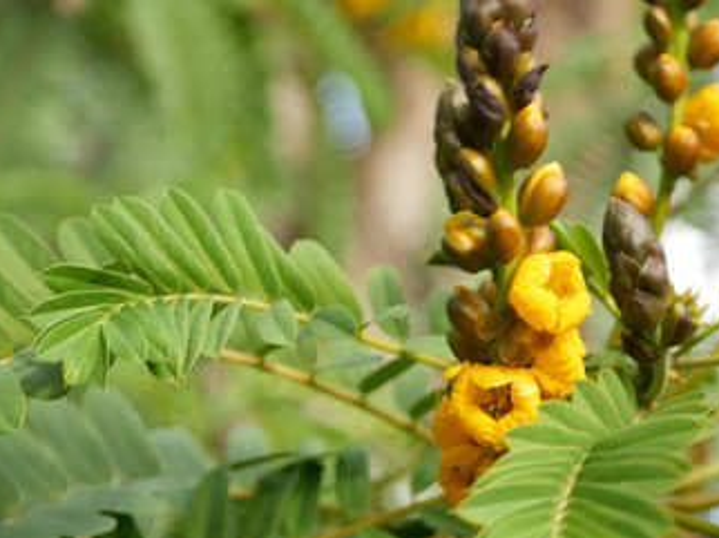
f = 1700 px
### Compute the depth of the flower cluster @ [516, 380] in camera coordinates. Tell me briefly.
Roughly 51.7 centimeters from the viewpoint.

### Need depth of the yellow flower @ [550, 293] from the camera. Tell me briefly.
Close to 51.0 centimeters.

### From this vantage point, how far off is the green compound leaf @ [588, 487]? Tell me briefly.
The camera is 48.1 centimeters from the green compound leaf @ [588, 487].

